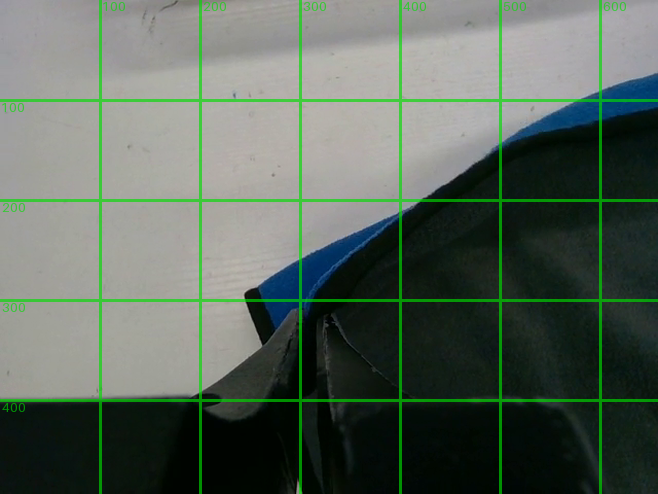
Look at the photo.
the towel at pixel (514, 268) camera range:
219mm
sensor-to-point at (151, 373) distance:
233mm
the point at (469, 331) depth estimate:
215mm
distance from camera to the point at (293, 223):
241mm
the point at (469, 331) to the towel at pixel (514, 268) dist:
43mm
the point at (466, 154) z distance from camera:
238mm
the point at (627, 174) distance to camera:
220mm
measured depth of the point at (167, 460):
32mm
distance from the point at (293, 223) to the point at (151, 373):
121mm
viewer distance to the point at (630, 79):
236mm
